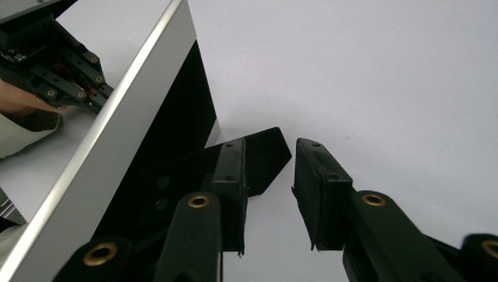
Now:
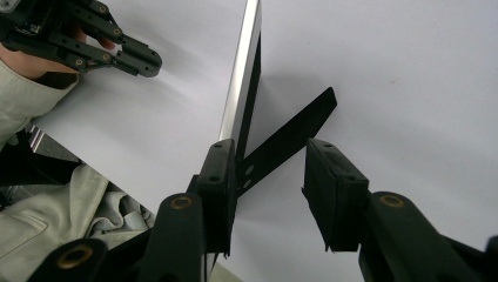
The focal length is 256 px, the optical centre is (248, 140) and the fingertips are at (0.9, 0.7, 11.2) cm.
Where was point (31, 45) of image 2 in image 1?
[7, 68]
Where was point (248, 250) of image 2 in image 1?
out of view
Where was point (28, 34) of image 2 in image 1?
[10, 60]
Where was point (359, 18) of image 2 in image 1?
[314, 84]
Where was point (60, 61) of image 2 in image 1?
[32, 90]
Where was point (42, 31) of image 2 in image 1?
[26, 61]
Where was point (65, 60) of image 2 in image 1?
[37, 88]
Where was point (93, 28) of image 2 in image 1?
[79, 73]
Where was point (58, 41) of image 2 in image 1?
[38, 72]
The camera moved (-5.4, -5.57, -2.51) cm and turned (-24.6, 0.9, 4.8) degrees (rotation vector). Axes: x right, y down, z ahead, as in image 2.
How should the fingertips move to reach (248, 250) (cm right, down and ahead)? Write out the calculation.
Match in image 1: out of view, so can't triangulate
Estimated depth ~ 27.5 cm
Right of the camera = (x - centre x) * depth / focal length = (248 - 248) * 27.5 / 256 = 0.0 cm
Down from the camera = (y - centre y) * depth / focal length = (250 - 140) * 27.5 / 256 = 11.8 cm
From the fingertips = (right, down, depth) - fingertips = (0.0, 11.8, 27.5) - (0.9, 0.7, 11.2) = (-0.9, 11.1, 16.3) cm
Would closing now pinch that exact spot? no
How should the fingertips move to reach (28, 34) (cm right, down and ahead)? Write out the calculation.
Match in image 1: (10, 60)
Lens distortion: small
Corrected for the turn = (10, 60) rotated by (24.6, -0.9, -4.8) degrees = (-74, -63)
Shift in x = -74 - 28 = -102 px
Pixels from centre = -74 - 248 = -322 px
Depth = (focal length * move right - pixels from centre * move ahead) / shift = (256 * (-5.4) - (-322) * (-2.51)) / (-102) = (-1382.4 - 808.22) / (-102) = -2190.62 / (-102) = 21.5 cm
Right of the camera ~ -18.6 cm
Down from the camera ~ -9.0 cm
From the fingertips = (right, down, depth) - fingertips = (-18.6, -9.0, 21.5) - (0.9, 0.7, 11.2) = (-19.5, -9.7, 10.3) cm
Would closing now pinch that exact spot? no
